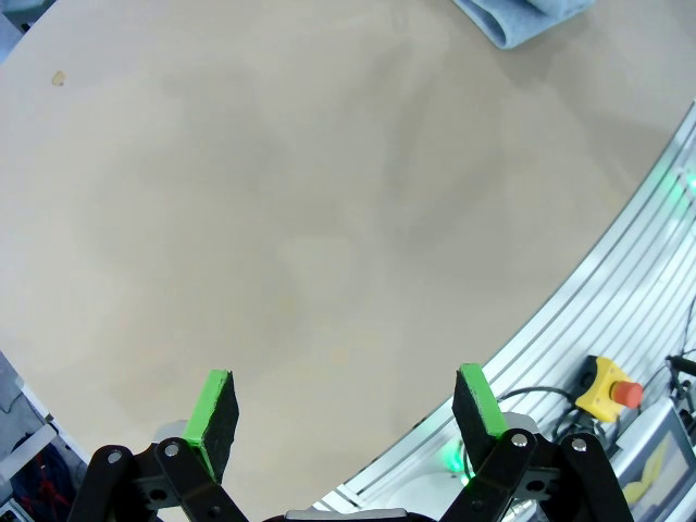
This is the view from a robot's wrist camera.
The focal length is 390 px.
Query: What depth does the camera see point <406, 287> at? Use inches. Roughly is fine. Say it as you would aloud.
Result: Thirteen inches
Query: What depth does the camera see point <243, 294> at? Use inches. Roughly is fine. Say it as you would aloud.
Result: Thirteen inches
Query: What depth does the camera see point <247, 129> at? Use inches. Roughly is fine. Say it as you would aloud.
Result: Twelve inches
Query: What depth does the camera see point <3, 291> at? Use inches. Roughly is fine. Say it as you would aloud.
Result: Twelve inches
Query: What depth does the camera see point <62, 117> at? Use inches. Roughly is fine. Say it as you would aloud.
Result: Twelve inches
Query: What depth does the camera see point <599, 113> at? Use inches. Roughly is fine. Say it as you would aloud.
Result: Thirteen inches
